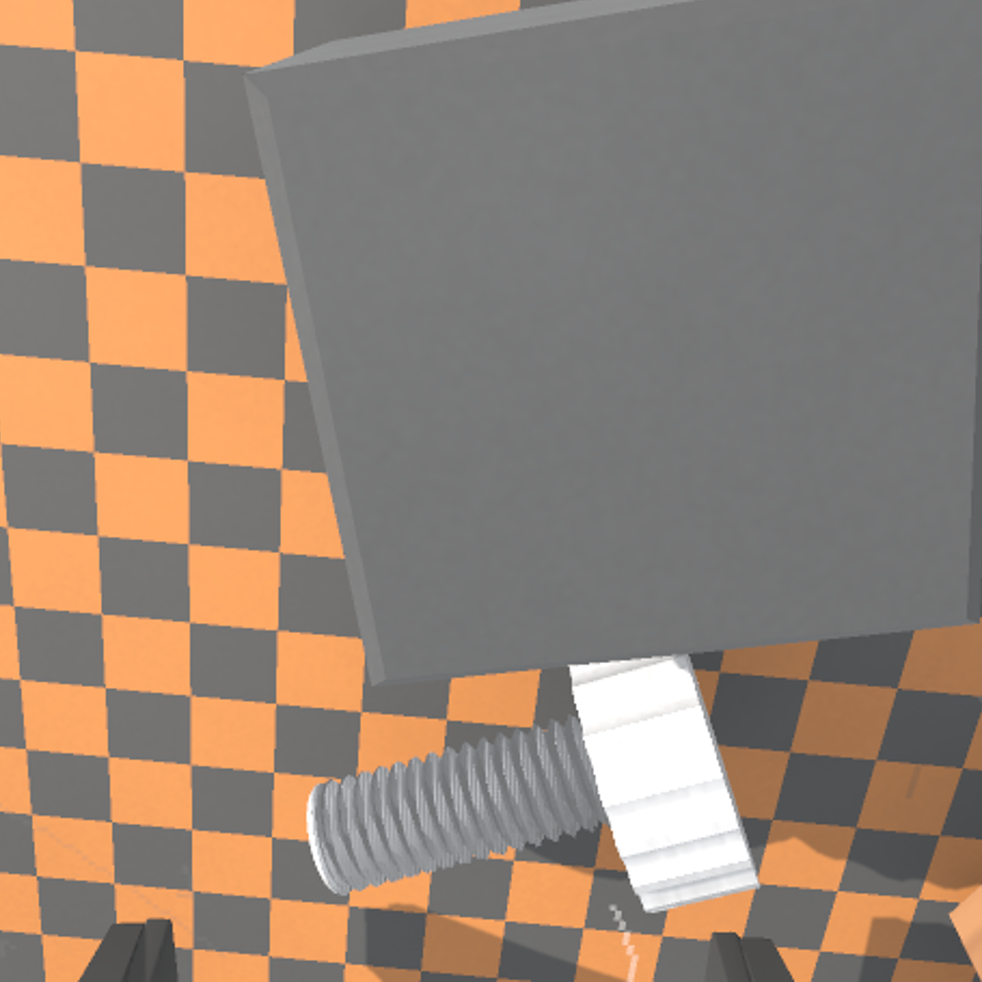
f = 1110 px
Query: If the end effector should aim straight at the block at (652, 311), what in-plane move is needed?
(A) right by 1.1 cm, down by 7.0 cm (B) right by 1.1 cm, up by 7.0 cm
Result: (B) right by 1.1 cm, up by 7.0 cm
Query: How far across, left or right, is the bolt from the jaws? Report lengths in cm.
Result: Right by 0.9 cm
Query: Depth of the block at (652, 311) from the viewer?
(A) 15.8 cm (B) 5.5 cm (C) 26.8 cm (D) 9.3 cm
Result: (B) 5.5 cm
